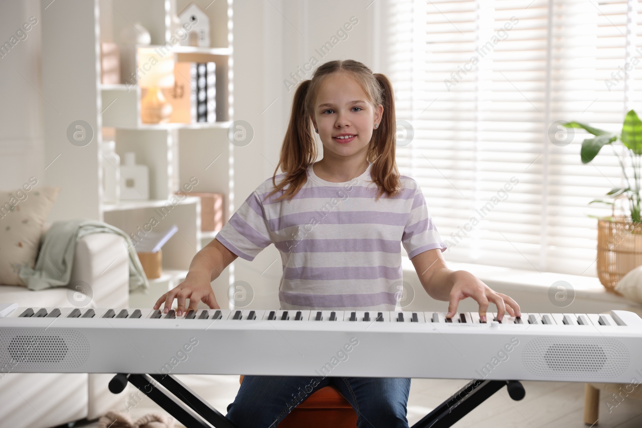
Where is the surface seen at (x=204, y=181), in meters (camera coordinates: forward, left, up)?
(3.67, 0.68, 0.19)

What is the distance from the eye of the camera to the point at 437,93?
3438 millimetres

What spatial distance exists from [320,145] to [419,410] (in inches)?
69.8

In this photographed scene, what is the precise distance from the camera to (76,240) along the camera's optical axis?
2369mm

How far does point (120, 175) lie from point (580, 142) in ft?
7.48

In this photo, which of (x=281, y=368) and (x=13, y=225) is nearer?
(x=281, y=368)

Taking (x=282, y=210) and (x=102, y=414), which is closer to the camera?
(x=282, y=210)

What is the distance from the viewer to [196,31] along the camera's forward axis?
11.3 ft

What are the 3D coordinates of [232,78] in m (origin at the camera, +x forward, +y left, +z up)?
(3.48, 0.49, 0.75)

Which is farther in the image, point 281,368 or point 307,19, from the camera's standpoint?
point 307,19

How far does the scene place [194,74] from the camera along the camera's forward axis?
3.40m

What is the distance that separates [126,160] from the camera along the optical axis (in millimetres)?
3217

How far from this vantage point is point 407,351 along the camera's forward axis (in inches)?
41.0

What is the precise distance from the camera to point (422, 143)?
3.52 metres

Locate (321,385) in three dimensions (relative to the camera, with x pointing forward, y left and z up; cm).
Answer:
(141, 0, -38)

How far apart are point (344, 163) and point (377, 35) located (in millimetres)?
2178

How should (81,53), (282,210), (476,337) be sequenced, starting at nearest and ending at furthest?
(476,337), (282,210), (81,53)

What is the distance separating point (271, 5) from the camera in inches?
148

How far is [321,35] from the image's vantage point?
3.67 meters

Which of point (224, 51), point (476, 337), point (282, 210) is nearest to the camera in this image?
point (476, 337)

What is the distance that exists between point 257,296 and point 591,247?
6.44 ft

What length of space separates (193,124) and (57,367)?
247 centimetres

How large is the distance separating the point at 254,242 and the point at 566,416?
165cm
